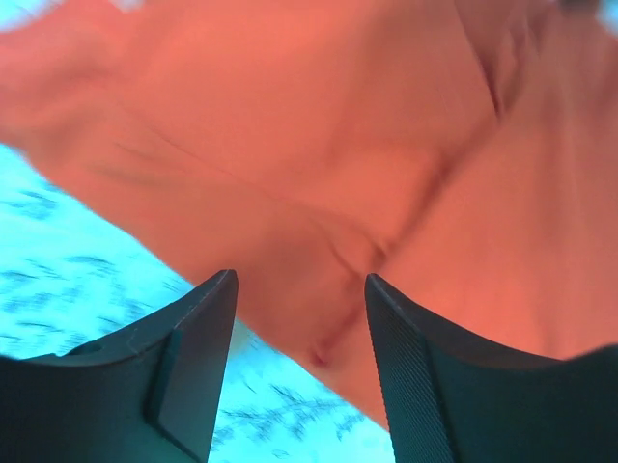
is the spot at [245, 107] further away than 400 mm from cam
Nope.
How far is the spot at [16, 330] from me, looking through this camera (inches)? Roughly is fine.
9 in.
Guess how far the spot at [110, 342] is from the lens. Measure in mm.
78 mm.
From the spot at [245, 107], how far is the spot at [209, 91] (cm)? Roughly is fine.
2 cm.
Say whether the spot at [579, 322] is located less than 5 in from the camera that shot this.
Nope.
